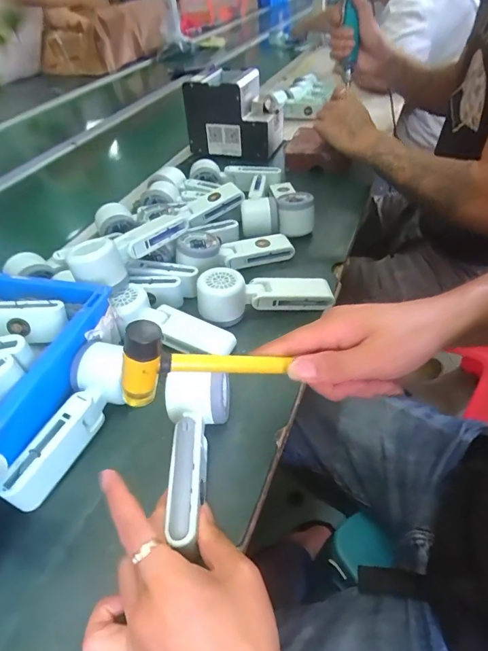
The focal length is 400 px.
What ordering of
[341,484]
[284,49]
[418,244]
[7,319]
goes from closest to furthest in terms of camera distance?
[7,319] → [341,484] → [418,244] → [284,49]

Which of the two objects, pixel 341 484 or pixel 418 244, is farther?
pixel 418 244

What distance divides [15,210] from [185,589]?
1.571 m

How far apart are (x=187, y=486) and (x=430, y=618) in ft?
0.979

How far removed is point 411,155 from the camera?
2.058ft

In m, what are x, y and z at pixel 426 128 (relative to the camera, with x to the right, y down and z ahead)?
(0.563, -0.610, 1.240)

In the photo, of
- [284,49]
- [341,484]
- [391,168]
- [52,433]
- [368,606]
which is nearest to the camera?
[52,433]

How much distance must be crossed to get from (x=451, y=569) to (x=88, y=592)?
0.323 meters

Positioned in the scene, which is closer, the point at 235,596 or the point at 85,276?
the point at 235,596

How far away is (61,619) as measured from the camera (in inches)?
11.32

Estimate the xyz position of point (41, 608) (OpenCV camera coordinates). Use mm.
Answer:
(-148, 207, 294)

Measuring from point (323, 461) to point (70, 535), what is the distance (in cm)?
37.4

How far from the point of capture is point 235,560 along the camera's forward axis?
267 millimetres

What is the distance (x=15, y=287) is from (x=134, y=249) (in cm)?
14.1

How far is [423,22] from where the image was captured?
1065 millimetres

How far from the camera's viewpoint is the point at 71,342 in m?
0.397

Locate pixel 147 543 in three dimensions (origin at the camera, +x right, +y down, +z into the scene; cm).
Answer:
(-6.0, 13.5, 24.9)

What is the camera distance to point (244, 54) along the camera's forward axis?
222.6 centimetres

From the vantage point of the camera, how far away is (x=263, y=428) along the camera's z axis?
1.277ft

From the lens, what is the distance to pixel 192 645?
0.735 feet

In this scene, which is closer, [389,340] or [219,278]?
[389,340]

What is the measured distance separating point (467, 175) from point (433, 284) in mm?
271

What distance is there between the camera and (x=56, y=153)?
103.6 centimetres
